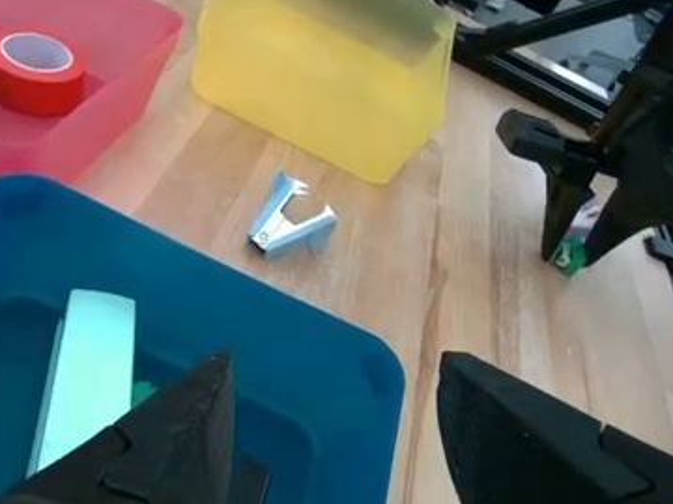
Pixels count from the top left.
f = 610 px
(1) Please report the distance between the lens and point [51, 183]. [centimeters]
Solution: ~24.0 cm
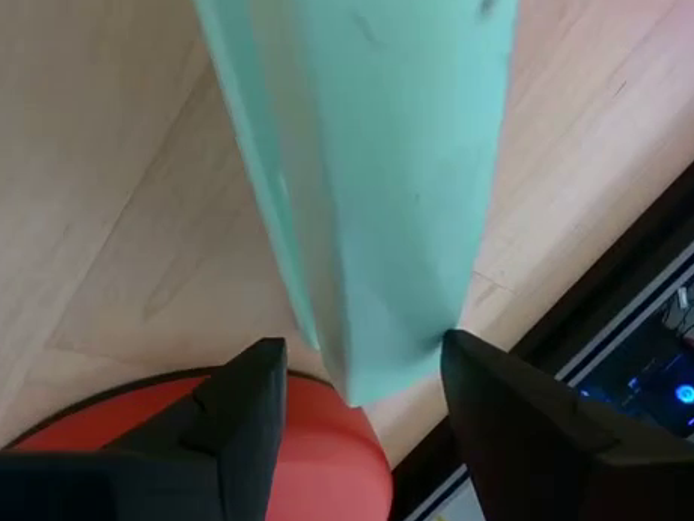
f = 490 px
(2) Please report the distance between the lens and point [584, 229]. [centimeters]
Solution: ~17.5 cm
